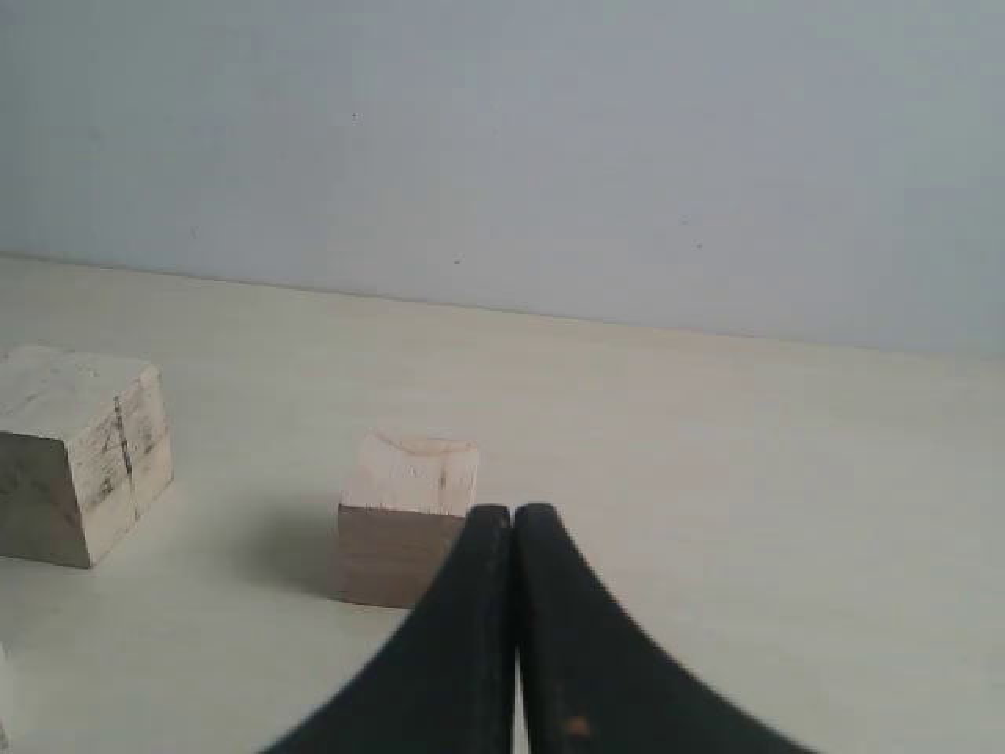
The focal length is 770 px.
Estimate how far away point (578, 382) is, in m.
0.608
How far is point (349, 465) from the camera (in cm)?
48.6
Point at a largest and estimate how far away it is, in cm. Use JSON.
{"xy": [79, 453], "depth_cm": 37.0}
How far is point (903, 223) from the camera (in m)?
0.648
